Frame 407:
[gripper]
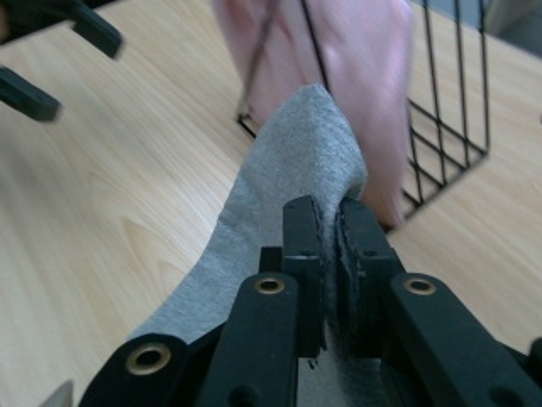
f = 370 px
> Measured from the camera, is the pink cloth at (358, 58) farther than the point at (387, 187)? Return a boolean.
false
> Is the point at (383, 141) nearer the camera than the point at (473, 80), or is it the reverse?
That's the point at (383, 141).
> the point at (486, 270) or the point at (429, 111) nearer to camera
The point at (486, 270), it seems.
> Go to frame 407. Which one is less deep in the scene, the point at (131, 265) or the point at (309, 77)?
I'd say the point at (309, 77).
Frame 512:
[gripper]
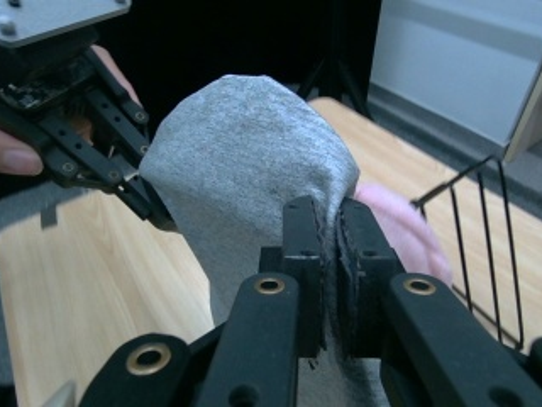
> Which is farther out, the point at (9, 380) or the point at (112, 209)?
Looks like the point at (9, 380).
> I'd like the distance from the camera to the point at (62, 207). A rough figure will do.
The camera is 553 mm from the point at (62, 207).
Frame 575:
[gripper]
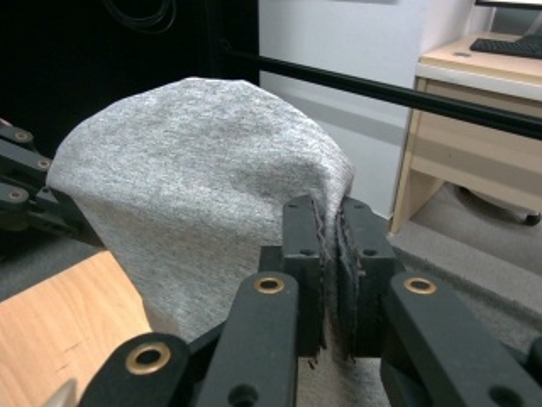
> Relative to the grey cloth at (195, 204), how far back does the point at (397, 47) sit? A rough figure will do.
The gap is 1042 mm.
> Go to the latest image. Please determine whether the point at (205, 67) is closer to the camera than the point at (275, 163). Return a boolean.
false
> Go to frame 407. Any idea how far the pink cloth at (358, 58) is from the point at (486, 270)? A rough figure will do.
Straight line: 189 mm.
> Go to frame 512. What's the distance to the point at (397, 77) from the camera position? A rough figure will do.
I'd say 1692 mm.
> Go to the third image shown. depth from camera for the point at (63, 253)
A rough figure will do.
The point at (63, 253) sits about 1518 mm away.
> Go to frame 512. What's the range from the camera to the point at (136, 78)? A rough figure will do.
Close to 1353 mm.
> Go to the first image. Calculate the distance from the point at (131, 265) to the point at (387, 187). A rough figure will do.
Around 205 mm, point to point.
